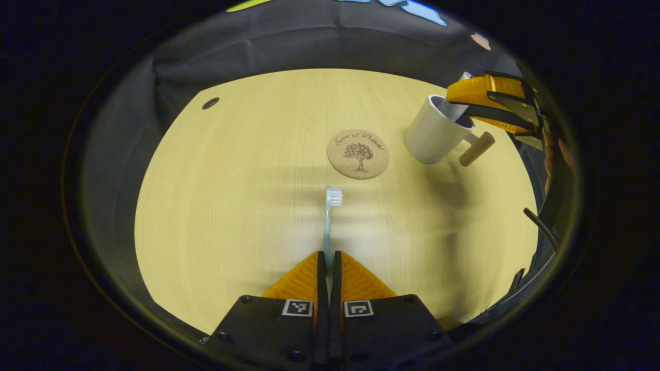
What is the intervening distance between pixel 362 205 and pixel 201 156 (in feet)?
0.85

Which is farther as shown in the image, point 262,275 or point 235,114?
point 235,114

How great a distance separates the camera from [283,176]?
7.65 inches

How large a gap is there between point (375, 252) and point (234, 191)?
189 millimetres

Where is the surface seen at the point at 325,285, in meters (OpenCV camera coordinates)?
(-0.002, 0.068, 0.087)

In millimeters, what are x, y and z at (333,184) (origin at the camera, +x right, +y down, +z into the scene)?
(6, -8, 193)

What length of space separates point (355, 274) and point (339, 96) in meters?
0.30

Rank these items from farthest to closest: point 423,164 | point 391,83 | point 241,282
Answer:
1. point 391,83
2. point 423,164
3. point 241,282

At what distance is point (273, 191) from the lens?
0.19m

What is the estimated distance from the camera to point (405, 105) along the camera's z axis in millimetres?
254

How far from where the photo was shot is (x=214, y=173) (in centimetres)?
19.3

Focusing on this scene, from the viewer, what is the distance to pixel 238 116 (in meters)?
0.23

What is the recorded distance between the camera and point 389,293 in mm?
75

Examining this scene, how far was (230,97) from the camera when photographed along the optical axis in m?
0.25

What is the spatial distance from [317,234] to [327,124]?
173mm

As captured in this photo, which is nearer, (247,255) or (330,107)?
(247,255)

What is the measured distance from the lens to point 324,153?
0.681 ft

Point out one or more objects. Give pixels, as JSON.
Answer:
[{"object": "round cork coaster", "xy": [358, 153]}, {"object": "white cup", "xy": [433, 135]}, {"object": "toothbrush", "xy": [327, 222]}]
